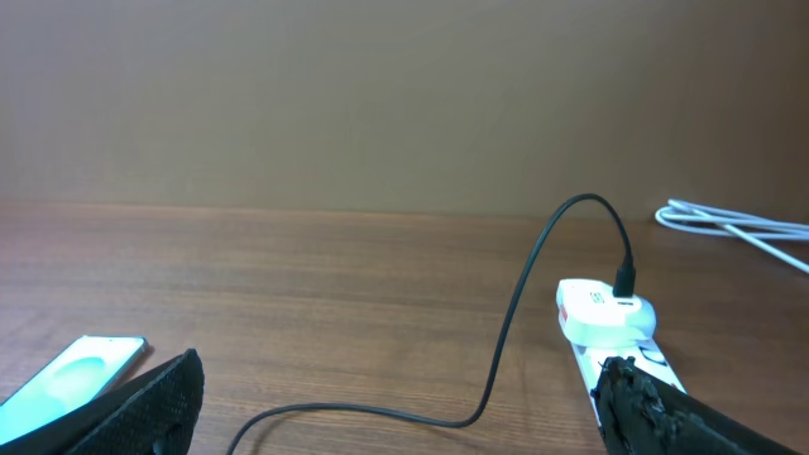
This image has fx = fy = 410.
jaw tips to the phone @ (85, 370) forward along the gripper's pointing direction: 0.183 meters.
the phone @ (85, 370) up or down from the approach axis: Down.
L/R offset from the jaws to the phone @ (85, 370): Left 0.263 meters.
